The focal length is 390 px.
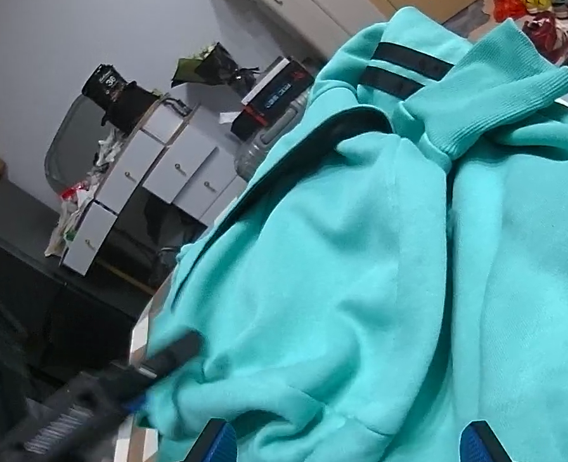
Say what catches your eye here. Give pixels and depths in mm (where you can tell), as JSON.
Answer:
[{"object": "teal hooded sweatshirt", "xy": [558, 327], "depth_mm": 98}, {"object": "ribbed cuff", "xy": [489, 91]}]

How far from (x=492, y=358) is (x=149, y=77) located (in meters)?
1.94

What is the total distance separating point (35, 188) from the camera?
1928mm

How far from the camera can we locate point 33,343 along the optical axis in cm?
196.5

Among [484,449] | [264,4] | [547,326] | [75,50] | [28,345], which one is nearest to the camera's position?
[484,449]

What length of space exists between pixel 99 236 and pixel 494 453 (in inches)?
71.78

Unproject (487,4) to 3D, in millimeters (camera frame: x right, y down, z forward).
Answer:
(865, -1146, 1453)

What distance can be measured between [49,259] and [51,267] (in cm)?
5.2

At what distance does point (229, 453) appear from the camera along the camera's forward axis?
9.9 centimetres

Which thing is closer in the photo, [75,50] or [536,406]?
[536,406]

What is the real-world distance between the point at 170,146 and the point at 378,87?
1.33 meters

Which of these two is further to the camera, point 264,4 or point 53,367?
point 53,367

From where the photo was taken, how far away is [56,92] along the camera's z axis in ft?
5.53

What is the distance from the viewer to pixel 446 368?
13.5cm

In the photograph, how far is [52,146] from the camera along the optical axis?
176.3cm

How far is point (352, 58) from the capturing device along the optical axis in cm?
33.0

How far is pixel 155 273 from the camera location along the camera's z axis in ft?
6.42

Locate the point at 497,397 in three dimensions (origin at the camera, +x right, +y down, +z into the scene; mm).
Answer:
(67, 50, 101)
